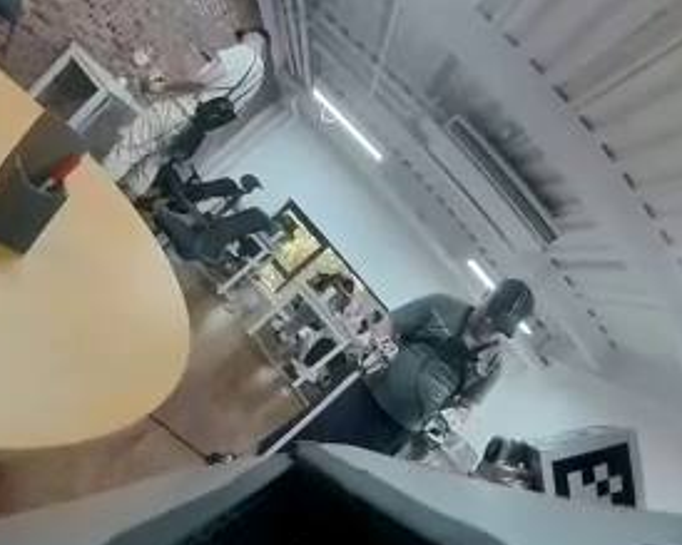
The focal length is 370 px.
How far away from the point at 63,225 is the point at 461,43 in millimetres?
2530

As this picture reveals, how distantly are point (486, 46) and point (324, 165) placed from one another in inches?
99.35

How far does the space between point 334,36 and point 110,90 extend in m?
2.233

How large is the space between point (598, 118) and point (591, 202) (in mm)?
583

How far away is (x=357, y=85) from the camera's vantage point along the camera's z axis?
3808mm

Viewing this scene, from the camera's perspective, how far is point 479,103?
2874mm

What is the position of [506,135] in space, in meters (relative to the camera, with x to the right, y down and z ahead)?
(1.381, -1.121, 2.935)

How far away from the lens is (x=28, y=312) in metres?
0.325

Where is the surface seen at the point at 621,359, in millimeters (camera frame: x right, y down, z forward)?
(3164, 963, 3756)

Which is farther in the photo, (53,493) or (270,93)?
(270,93)

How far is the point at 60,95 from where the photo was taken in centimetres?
223.4

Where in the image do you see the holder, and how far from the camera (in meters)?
(21,202), 0.341 meters

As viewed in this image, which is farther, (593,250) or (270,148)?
(270,148)

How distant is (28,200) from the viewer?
1.138 ft

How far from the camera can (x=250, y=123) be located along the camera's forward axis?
4.343 m

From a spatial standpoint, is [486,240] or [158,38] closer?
[158,38]

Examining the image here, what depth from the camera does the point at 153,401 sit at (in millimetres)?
418

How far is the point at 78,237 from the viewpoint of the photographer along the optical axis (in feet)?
1.745
